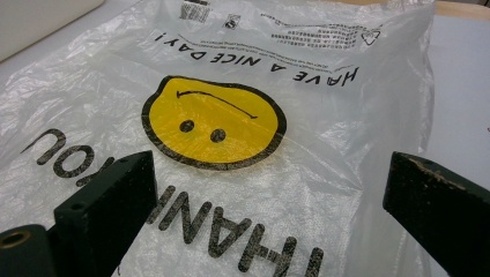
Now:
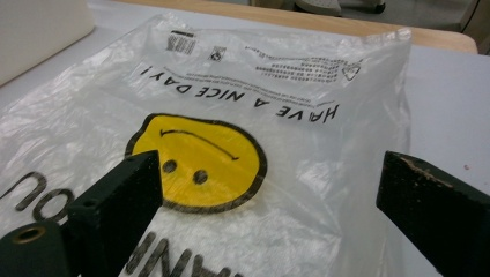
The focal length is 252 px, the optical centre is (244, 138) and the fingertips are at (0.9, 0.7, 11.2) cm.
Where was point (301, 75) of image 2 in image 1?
[317, 42]
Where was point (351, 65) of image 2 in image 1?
[371, 30]
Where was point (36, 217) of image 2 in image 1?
[56, 171]
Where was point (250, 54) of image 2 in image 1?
[265, 22]
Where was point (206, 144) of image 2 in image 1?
[224, 104]
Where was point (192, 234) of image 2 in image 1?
[211, 188]
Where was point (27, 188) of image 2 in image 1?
[46, 144]
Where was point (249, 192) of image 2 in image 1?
[268, 149]
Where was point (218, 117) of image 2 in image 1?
[235, 80]
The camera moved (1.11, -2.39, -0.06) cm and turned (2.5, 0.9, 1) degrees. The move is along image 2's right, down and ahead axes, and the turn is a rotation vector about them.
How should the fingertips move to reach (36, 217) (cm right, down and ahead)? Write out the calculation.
Match in image 1: (56, 171)
Lens distortion: small
With the camera's turn undone = (56, 171) rotated by (-2.5, -0.9, -1) degrees = (49, 186)
Shift in y = 186 − 217 = -31 px
Pixels from centre = 186 − 138 = 48 px
Depth = (focal length × move down − pixels from centre × move ahead) / shift = (252 × (-2.39) − 48 × (-0.06)) / (-31) = (-602.28 − (-2.88)) / (-31) = -599.4 / (-31) = 19.3 cm
Right of the camera ≈ -16.1 cm
Down from the camera ≈ 6.1 cm
From the fingertips = (right, down, depth) − fingertips = (-16.1, 6.1, 19.3) − (0.9, 0.7, 11.2) = (-17.0, 5.4, 8.1) cm
Between the fingers? no
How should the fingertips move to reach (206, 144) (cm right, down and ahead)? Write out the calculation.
Match in image 1: (224, 104)
Lens distortion: small
With the camera's turn undone = (224, 104) rotated by (-2.5, -0.9, -1) degrees = (220, 115)
Shift in y = 115 − 144 = -29 px
Pixels from centre = 115 − 138 = -23 px
Depth = (focal length × move down − pixels from centre × move ahead) / shift = (252 × (-2.39) − (-23) × (-0.06)) / (-29) = (-602.28 − 1.38) / (-29) = -603.66 / (-29) = 20.8 cm
Right of the camera = (x − centre x) × depth / focal length = (206 − 244) × 20.8 / 252 = -3.1 cm
Down from the camera = (y − centre y) × depth / focal length = (144 − 138) × 20.8 / 252 = 0.5 cm
From the fingertips = (right, down, depth) − fingertips = (-3.1, 0.5, 20.8) − (0.9, 0.7, 11.2) = (-4.0, -0.2, 9.6) cm
Between the fingers? no
